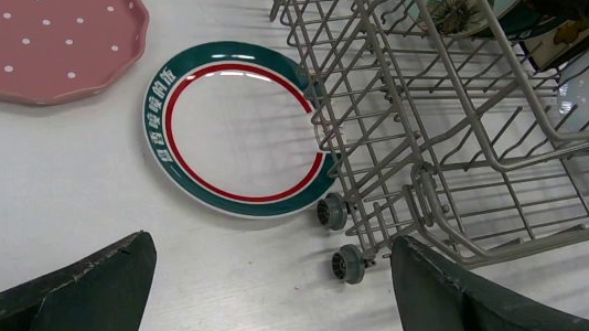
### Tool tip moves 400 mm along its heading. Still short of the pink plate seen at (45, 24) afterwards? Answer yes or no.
No

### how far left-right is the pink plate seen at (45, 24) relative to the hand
Left: 223 mm

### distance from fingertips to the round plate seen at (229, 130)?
293 mm

